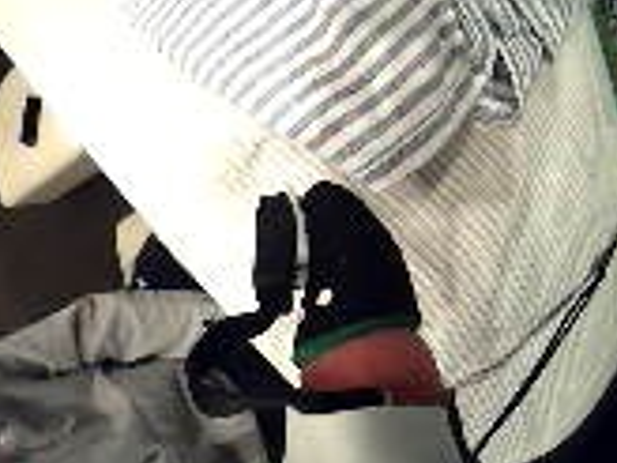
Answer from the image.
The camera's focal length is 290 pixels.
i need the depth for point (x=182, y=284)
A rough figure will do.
18 inches.
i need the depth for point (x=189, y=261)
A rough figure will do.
8 inches.
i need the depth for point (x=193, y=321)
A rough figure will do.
16 inches.
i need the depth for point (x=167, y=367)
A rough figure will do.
15 inches.
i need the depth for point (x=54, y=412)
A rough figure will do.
9 inches.
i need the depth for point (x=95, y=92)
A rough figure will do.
7 inches.
